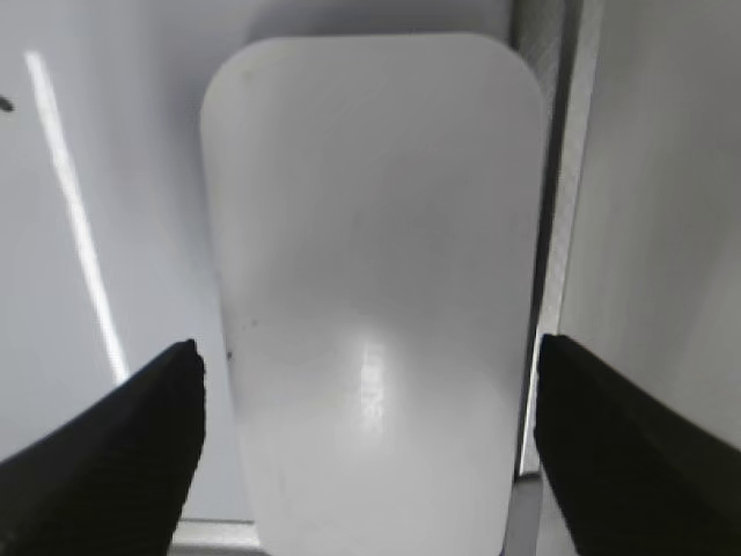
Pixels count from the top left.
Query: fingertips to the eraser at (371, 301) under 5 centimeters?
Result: Yes
